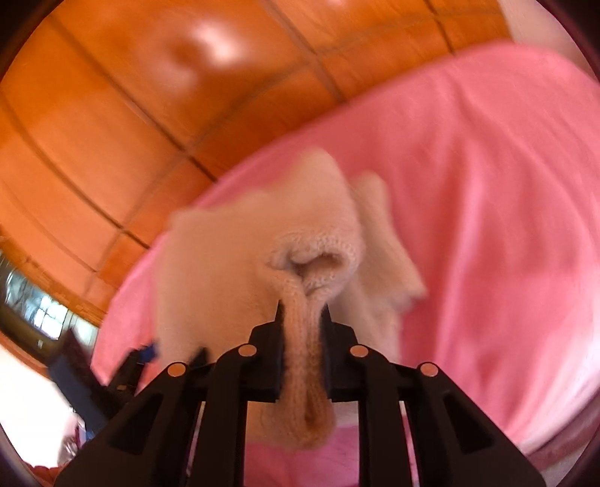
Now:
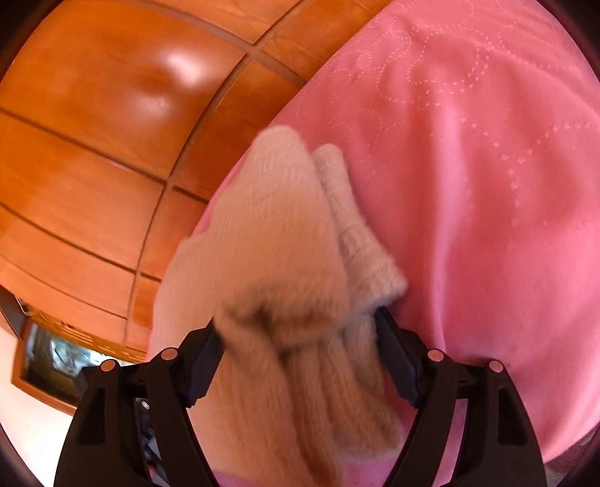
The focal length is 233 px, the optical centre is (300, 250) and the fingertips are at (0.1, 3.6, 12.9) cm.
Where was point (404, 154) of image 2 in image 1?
[437, 204]
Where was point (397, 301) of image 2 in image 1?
[419, 303]
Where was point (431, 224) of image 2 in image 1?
[451, 259]
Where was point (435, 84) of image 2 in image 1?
[471, 159]
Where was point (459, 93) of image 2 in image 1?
[488, 174]
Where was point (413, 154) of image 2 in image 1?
[445, 207]
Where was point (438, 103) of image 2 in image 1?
[470, 176]
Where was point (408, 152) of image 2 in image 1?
[441, 204]
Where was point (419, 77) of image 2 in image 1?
[459, 147]
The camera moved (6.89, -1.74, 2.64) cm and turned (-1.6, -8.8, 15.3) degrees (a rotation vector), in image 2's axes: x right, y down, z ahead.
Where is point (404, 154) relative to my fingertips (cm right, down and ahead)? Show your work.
In image 1: (437, 204)
Lens distortion: too large to triangulate
Estimated depth ≈ 14.4 cm
Right of the camera ≈ 7.4 cm
Down from the camera ≈ -6.9 cm
From the fingertips = (right, down, depth) - fingertips = (7.4, -6.9, 14.4) - (0.1, 3.6, 12.9) = (7.3, -10.5, 1.5) cm
If I closed now, would that point be between the fingertips? no
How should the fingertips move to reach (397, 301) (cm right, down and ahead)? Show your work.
In image 1: (419, 303)
Lens distortion: too large to triangulate
Estimated depth ≈ 11.2 cm
Right of the camera ≈ 5.1 cm
Down from the camera ≈ 2.6 cm
From the fingertips = (right, down, depth) - fingertips = (5.1, 2.6, 11.2) - (0.1, 3.6, 12.9) = (5.0, -1.0, -1.7) cm
If I closed now, would that point be between the fingertips? maybe
